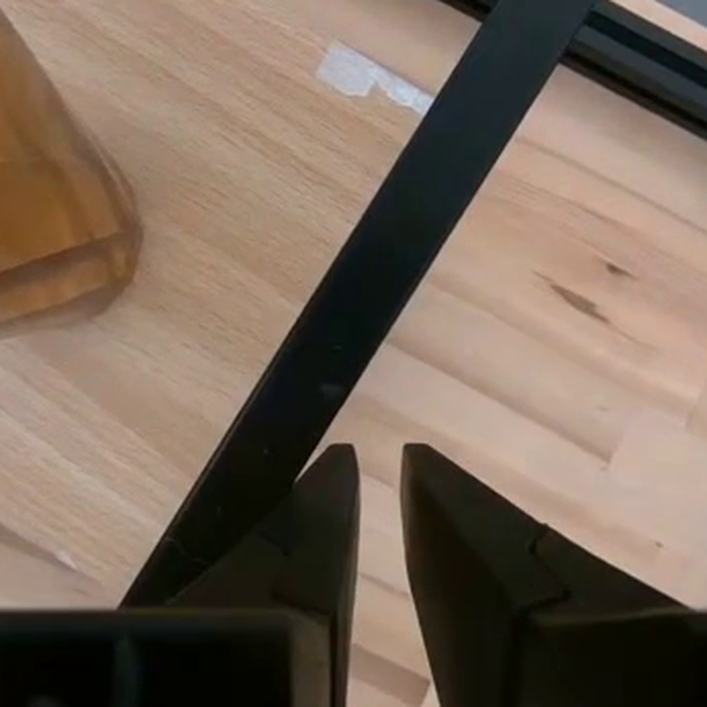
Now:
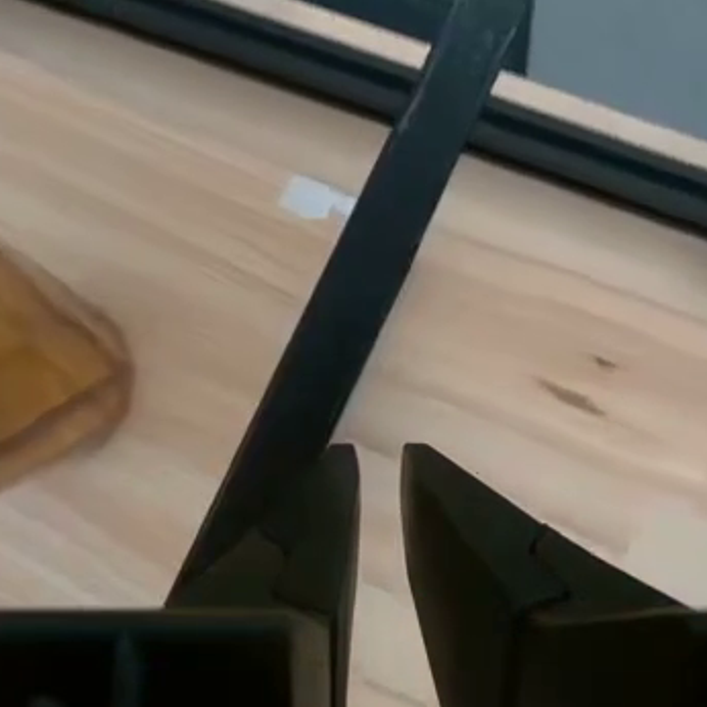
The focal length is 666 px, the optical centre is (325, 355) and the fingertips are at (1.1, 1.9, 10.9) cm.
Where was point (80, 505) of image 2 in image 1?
[73, 372]
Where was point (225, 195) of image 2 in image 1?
[260, 53]
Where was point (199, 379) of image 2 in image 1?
[208, 250]
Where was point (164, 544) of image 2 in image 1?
[160, 421]
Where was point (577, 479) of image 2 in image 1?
[575, 384]
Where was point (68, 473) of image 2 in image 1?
[62, 334]
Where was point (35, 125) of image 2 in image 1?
out of view
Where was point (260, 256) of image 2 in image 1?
[288, 126]
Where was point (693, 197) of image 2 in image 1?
out of view
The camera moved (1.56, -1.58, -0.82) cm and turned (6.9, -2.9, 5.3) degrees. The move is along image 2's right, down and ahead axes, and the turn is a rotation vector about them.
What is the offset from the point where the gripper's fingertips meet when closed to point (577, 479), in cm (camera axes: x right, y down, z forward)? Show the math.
Match in image 1: (575, 384)
Lens distortion: small
With the camera's turn undone = (575, 384) rotated by (-6.9, 2.9, -5.3) degrees = (623, 441)
Parallax in x = 623 - 577 = 46 px
Pixels from centre = 623 - 325 = 298 px
Depth = (focal length · move right - pixels from centre · move ahead) / parallax = (666 · 1.56 - 298 · (-0.82)) / 46 = (1038.96 - (-244.36)) / 46 = 1283.32 / 46 = 27.9 cm
Right of the camera = (x - centre x) · depth / focal length = (577 - 325) · 27.9 / 666 = 10.6 cm
Down from the camera = (y - centre y) · depth / focal length = (479 - 355) · 27.9 / 666 = 5.2 cm
Offset = (right, down, depth) - fingertips = (10.6, 5.2, 27.9) - (1.1, 1.9, 10.9) = (9.5, 3.3, 17.0) cm
Between the fingers? no
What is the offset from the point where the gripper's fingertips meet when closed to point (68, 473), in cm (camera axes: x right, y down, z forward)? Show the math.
Match in image 1: (62, 334)
Lens distortion: small
With the camera's turn undone = (62, 334) rotated by (-6.9, 2.9, -5.3) degrees = (102, 437)
Parallax in y = 437 - 473 = -36 px
Pixels from centre = 437 - 355 = 82 px
Depth = (focal length · move down - pixels from centre · move ahead) / parallax = (666 · (-1.58) - 82 · (-0.82)) / (-36) = (-1052.28 - (-67.24)) / (-36) = -985.04 / (-36) = 27.4 cm
Right of the camera = (x - centre x) · depth / focal length = (68 - 325) · 27.4 / 666 = -10.6 cm
Down from the camera = (y - centre y) · depth / focal length = (473 - 355) · 27.4 / 666 = 4.9 cm
Offset = (right, down, depth) - fingertips = (-10.6, 4.9, 27.4) - (1.1, 1.9, 10.9) = (-11.7, 3.0, 16.5) cm
Between the fingers? no
